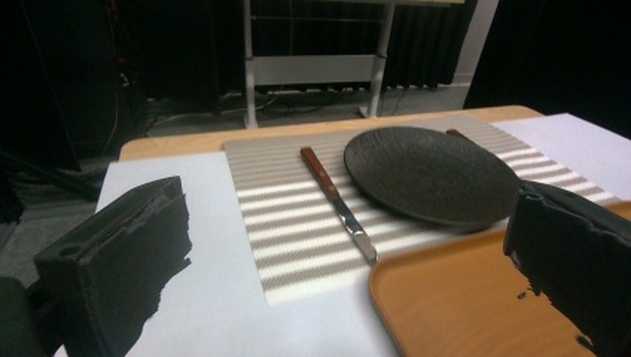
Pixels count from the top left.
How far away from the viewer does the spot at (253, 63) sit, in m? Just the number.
1.684
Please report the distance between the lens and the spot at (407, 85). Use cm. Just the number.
251.5
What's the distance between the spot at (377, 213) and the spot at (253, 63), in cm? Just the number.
153.5
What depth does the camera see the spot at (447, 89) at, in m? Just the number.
2.622
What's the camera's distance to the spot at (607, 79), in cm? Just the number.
108.5
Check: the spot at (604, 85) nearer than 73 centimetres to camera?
No.
